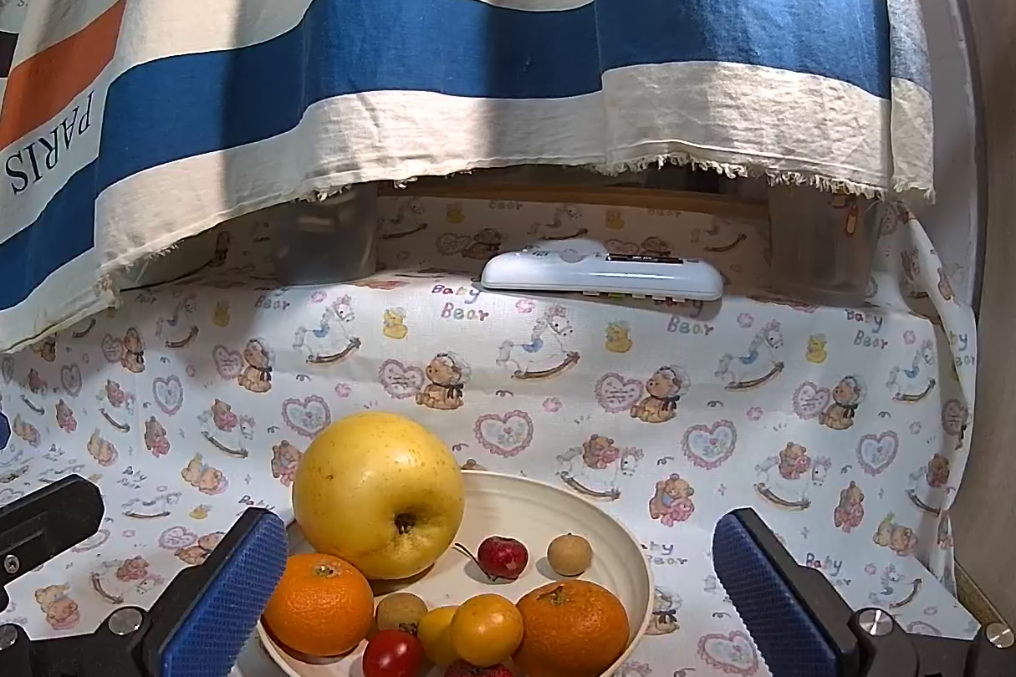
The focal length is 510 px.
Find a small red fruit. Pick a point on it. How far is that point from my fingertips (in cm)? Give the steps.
Where the fingertips would meet: at (505, 503), depth ≈ 12.9 cm
Small red fruit: at (502, 556), depth ≈ 24.8 cm
Ahead = object depth - fingertip depth = 24.8 - 12.9 = 11.9 cm
Right of the fingertips ≈ 0.0 cm
Down from the fingertips ≈ 6.2 cm
Total distance = √(ahead² + right² + down²) = √(11.9² + 0.0² + 6.2²) = 13.4 cm
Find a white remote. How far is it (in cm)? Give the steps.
Pixel: (600, 280)
Edges: (487, 262), (722, 275)
Span in the image = √((722 - 487)² + (275 - 262)²) = 235 px
True span ≈ 13.6 cm
Depth = focal length · true span / span in the image = 510 · 13.6 / 235 = 29.5 cm
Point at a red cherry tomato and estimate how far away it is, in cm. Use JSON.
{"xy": [391, 660], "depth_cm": 18.0}
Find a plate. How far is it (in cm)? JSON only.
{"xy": [586, 510], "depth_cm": 29.2}
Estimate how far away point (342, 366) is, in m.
0.315
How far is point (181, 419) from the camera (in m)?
0.342
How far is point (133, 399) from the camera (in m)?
0.349
